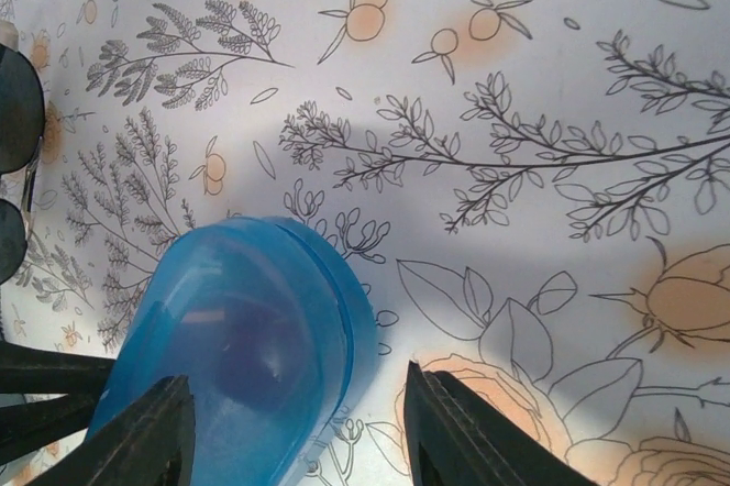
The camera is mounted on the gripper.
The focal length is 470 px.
In the wrist view, how should the gripper be shifted to sit in line with the floral table cover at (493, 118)?
Answer:
The offset is 3.9 cm right and 5.0 cm up.
What's the approach-axis offset to the floral table cover from the fingertips?
Answer:
Around 3.2 cm forward.
